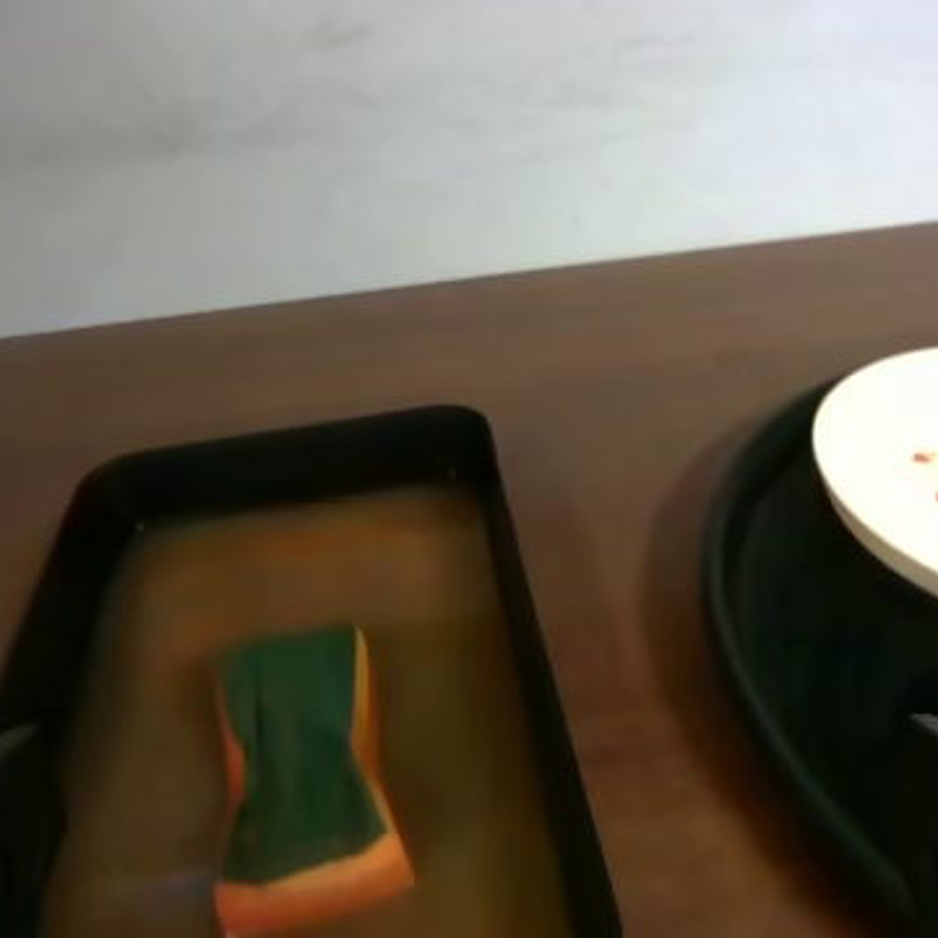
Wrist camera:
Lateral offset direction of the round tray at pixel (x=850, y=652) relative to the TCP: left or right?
right
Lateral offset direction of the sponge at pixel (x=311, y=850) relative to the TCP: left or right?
left
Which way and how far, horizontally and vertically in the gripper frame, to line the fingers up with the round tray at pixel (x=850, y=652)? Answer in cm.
13.6 centimeters right; 12.3 centimeters down
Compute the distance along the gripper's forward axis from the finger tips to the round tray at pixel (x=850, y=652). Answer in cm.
approximately 17.7 centimeters
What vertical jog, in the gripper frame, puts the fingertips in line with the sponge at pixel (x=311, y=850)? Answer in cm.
13.3 centimeters down
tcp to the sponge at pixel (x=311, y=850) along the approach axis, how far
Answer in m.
approximately 0.099 meters
